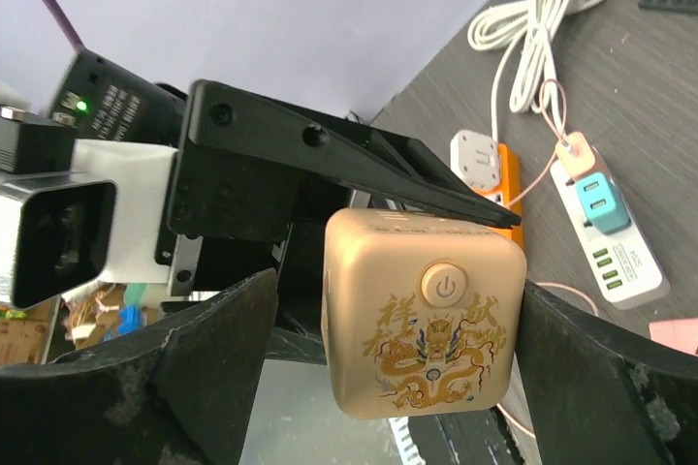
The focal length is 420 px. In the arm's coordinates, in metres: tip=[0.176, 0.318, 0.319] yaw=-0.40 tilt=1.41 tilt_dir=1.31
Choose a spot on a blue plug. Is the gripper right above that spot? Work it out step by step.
Blue plug: at (604, 208)
Where the gripper would land: (623, 381)
Gap right in the picture ≈ 0.033 m (measured parallel to the ground, though from here the point appears left of the landing spot)
Gap up in the picture ≈ 0.124 m
Picture right, in the arm's axes = (cos(yaw), sin(yaw)) = (cos(-0.40), sin(-0.40)) = (0.921, -0.389)
Picture up, in the arm's axes = (-sin(yaw), cos(yaw)) = (0.389, 0.921)
Move = gap right × picture right + gap up × picture up = 0.033 × (0.921, -0.389) + 0.124 × (0.389, 0.921) = (0.079, 0.101) m
Target = tip + move = (0.176, 0.318) + (0.079, 0.101) = (0.255, 0.419) m
Length of the move = √(0.079² + 0.101²) = 0.128 m
Lined up (within 0.02 m)? 0.128 ≥ 0.02, so no
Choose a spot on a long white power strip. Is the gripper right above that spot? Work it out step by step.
Long white power strip: at (632, 283)
Where the gripper would land: (623, 381)
Gap right in the picture ≈ 0.032 m
Gap up in the picture ≈ 0.073 m
Picture right, in the arm's axes = (cos(yaw), sin(yaw)) = (cos(-0.40), sin(-0.40)) = (0.921, -0.389)
Picture up, in the arm's axes = (-sin(yaw), cos(yaw)) = (0.389, 0.921)
Move = gap right × picture right + gap up × picture up = 0.032 × (0.921, -0.389) + 0.073 × (0.389, 0.921) = (0.058, 0.055) m
Target = tip + move = (0.176, 0.318) + (0.058, 0.055) = (0.234, 0.373) m
Length of the move = √(0.058² + 0.055²) = 0.080 m
Lined up (within 0.02 m)? 0.080 ≥ 0.02, so no
